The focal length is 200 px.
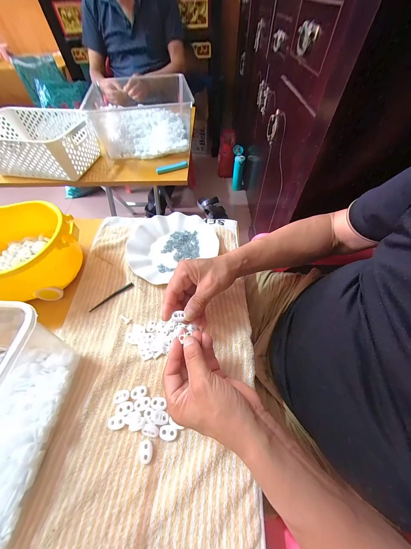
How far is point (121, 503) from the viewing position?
22.2 centimetres

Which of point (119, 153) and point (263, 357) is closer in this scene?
point (263, 357)

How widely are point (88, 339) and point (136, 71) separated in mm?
1394

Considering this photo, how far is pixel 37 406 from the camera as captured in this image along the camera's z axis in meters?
0.25

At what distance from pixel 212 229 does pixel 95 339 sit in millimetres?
311

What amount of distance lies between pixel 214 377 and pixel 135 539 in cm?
19.0

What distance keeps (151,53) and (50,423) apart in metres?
1.46

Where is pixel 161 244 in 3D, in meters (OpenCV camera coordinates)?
(-0.095, -0.064, 0.426)

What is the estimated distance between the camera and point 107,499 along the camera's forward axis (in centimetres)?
22.4

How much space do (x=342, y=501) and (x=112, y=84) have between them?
1360mm

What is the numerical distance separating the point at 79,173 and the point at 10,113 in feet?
1.03

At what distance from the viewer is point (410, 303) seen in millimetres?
194

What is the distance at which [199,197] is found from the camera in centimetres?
157.3

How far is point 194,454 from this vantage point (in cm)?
24.2

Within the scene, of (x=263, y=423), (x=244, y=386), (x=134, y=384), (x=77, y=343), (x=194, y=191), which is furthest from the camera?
(x=194, y=191)

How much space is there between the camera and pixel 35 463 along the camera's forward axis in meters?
0.23

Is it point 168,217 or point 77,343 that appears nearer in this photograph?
point 77,343

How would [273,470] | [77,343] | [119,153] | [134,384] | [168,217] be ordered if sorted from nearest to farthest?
[273,470], [134,384], [77,343], [168,217], [119,153]

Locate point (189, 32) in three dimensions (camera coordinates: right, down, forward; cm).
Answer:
(-9.1, -135.5, 109.8)

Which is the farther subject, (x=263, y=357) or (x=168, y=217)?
(x=168, y=217)

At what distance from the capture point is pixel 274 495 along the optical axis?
17.4 cm

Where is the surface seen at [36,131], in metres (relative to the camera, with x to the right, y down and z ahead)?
(-0.554, -0.469, 0.642)

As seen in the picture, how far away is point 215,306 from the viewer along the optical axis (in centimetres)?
34.9
